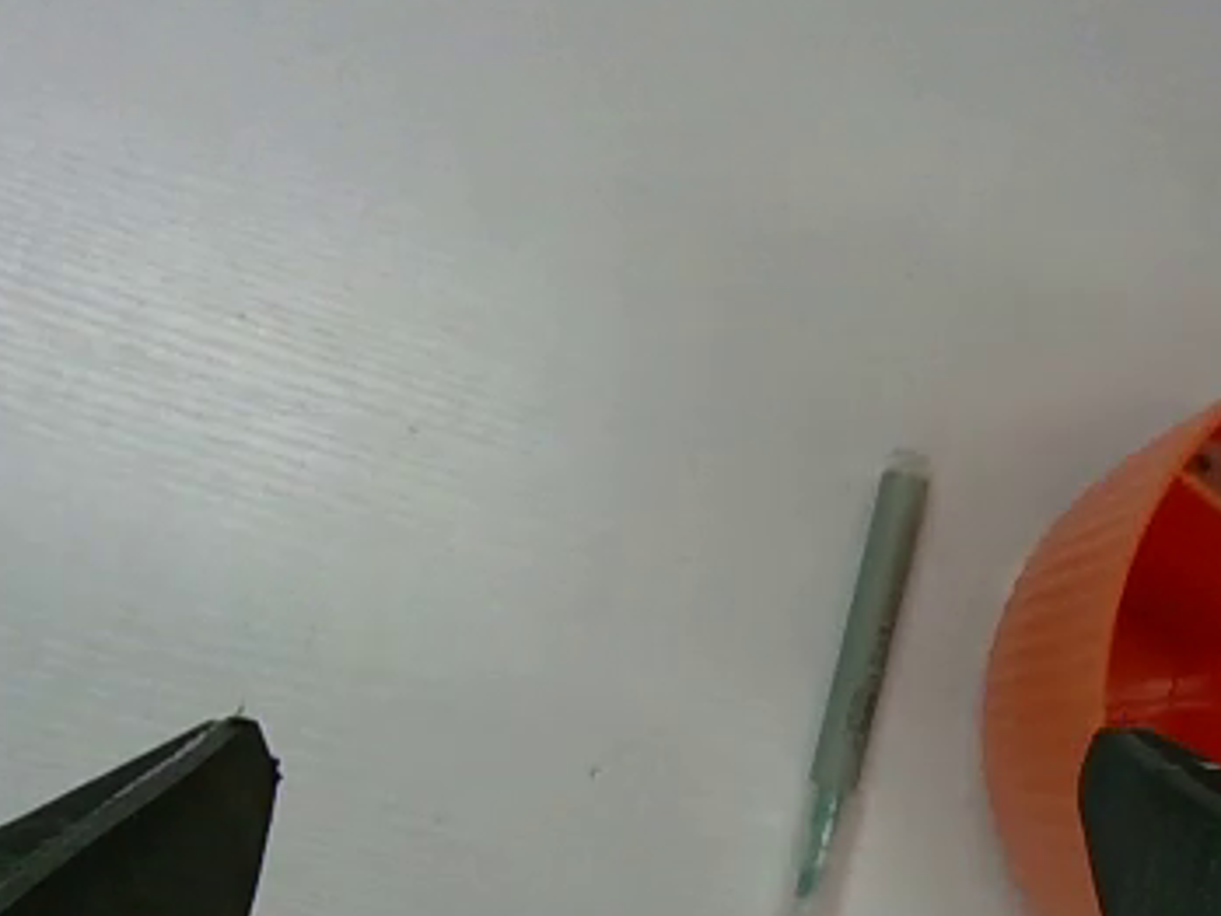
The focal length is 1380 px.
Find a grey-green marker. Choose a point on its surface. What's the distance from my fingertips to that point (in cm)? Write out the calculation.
Where the fingertips would meet: pixel (666, 754), depth ≈ 14.9 cm
Grey-green marker: pixel (900, 505), depth ≈ 32.5 cm
Forward = object depth - fingertip depth = 32.5 - 14.9 = 17.6 cm
Right of the fingertips ≈ 5.5 cm
Down from the fingertips ≈ -3.4 cm
Straight-line distance = √(forward² + right² + down²) = √(17.6² + 5.5² + (-3.4)²) = 18.8 cm
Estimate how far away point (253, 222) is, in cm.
32.8
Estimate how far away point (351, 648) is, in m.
0.315
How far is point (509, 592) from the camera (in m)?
0.320
